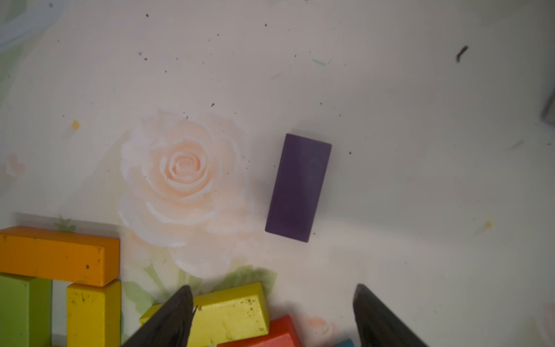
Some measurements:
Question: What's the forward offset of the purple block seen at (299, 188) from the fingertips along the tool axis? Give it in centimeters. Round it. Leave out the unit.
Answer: 5

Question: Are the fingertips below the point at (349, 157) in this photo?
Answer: yes

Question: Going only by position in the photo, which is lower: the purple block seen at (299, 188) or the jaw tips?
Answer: the jaw tips

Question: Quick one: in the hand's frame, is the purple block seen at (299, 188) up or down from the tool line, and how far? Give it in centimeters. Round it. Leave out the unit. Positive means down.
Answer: -3

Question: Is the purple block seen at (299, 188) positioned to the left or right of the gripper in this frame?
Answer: right

